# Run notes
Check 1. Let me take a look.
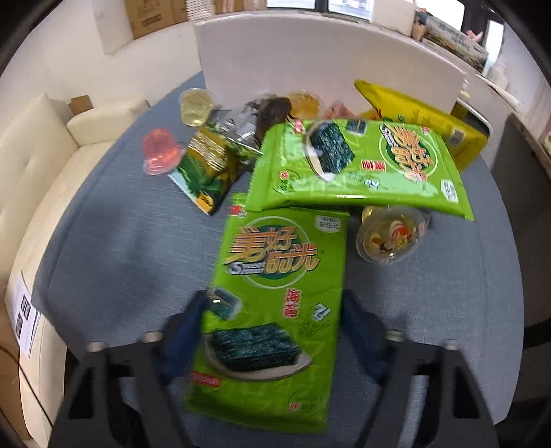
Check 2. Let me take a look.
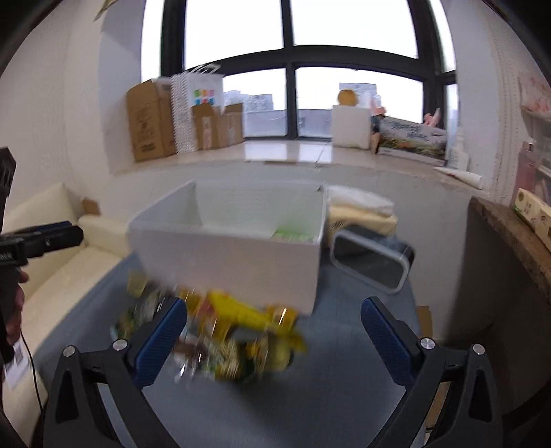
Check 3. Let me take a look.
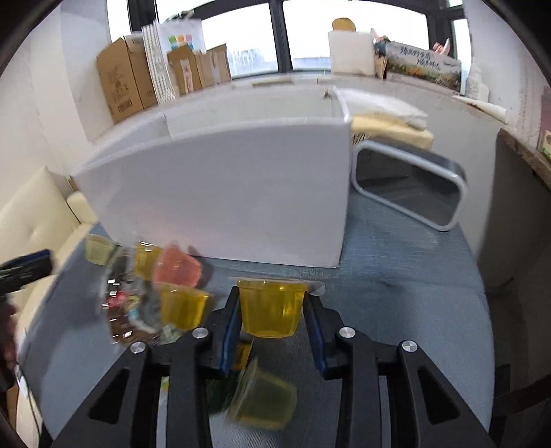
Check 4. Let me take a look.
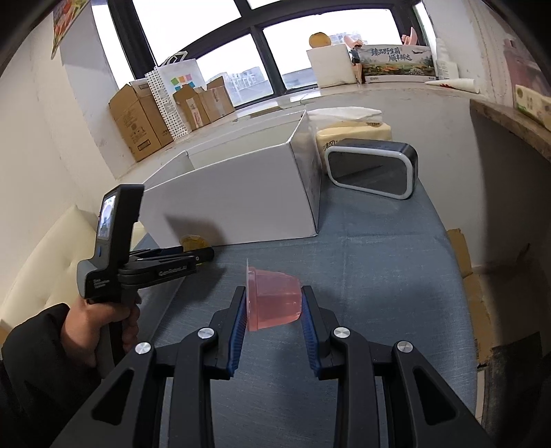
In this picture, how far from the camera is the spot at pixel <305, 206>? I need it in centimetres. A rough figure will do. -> 23 cm.
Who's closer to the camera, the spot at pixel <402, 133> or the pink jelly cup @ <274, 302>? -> The pink jelly cup @ <274, 302>.
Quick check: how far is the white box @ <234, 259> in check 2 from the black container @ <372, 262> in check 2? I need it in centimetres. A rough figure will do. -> 20 cm.
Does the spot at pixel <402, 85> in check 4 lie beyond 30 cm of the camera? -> Yes.
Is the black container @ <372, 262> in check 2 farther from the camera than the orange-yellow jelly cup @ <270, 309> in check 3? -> Yes.
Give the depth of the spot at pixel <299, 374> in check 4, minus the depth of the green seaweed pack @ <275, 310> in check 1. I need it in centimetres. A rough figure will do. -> 4 cm.
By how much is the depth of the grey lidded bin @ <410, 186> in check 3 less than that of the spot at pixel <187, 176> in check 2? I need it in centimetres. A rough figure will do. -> 44 cm.
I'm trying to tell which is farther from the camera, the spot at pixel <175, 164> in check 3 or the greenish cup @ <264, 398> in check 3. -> The spot at pixel <175, 164> in check 3.
